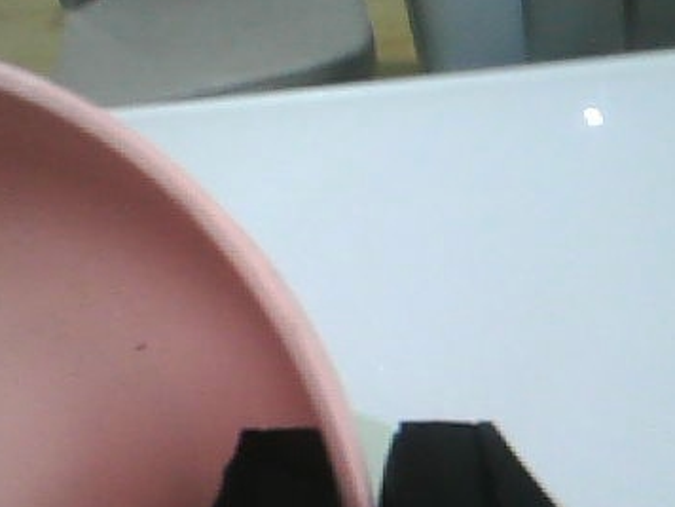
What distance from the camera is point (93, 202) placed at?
142 mm

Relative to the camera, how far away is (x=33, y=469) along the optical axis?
0.522 ft

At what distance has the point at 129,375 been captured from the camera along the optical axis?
155 millimetres

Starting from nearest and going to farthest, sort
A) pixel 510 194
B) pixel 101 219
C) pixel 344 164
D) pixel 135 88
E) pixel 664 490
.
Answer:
pixel 101 219 → pixel 664 490 → pixel 510 194 → pixel 344 164 → pixel 135 88

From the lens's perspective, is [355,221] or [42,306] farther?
[355,221]

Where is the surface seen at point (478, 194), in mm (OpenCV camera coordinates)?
(82, -34, 540)

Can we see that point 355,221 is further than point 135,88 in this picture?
No

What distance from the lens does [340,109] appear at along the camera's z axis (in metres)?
0.625

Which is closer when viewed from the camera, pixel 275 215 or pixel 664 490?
pixel 664 490

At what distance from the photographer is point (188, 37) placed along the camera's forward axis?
53.09 inches

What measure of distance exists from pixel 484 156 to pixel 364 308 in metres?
0.132

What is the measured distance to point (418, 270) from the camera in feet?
1.665

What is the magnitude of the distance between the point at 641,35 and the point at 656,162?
0.619 meters

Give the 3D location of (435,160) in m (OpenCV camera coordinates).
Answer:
(0.060, -0.057, 0.569)

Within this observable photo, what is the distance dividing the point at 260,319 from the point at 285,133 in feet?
1.599

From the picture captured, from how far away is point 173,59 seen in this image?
4.295 ft

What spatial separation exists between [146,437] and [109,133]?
5.9cm

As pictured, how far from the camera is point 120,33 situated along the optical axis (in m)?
1.390

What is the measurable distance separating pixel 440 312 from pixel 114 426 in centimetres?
34.0

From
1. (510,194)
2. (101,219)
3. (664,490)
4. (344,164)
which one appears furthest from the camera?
(344,164)

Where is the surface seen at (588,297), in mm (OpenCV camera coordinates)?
(127, 22, 472)

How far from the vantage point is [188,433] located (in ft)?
0.498

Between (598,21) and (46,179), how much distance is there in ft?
3.389
